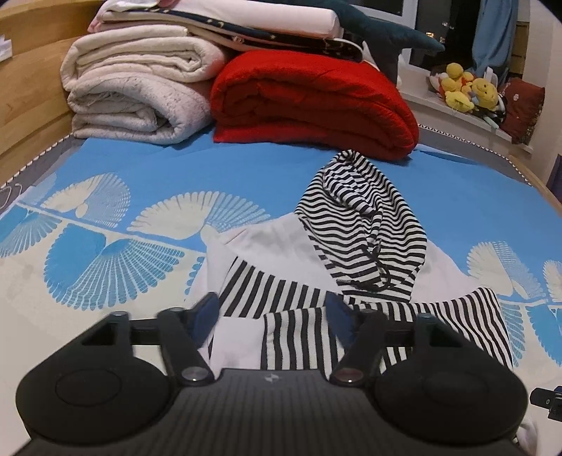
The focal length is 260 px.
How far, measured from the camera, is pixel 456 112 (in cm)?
90.8

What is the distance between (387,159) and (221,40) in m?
0.598

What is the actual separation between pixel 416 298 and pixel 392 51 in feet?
2.464

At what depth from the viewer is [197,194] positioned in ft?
1.640

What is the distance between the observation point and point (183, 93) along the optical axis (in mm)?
608

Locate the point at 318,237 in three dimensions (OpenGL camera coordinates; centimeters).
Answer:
(6.7, -0.6, -41.2)

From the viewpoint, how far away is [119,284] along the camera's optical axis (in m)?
0.326

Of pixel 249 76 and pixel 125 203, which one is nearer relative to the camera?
pixel 125 203

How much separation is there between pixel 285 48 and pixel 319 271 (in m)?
0.620

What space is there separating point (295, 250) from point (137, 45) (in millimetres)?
756

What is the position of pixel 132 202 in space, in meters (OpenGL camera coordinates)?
(-0.291, 0.063, -0.466)

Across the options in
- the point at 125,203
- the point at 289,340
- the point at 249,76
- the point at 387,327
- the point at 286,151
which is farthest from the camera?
the point at 286,151

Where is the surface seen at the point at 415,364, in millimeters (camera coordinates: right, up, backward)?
(38, -36, -58)

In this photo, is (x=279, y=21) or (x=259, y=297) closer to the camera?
(x=259, y=297)

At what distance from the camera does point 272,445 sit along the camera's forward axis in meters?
0.038

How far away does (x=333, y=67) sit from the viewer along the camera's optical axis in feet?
1.768

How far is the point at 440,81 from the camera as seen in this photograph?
39.71 inches

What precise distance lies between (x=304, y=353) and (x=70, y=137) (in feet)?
3.493

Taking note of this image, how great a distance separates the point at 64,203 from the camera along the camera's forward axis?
0.448m

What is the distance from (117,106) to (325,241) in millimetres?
739

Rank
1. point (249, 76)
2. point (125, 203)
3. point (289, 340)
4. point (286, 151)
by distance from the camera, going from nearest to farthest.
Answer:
point (289, 340)
point (125, 203)
point (249, 76)
point (286, 151)

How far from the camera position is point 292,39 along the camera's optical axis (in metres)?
0.571

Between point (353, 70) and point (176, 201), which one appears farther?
point (353, 70)
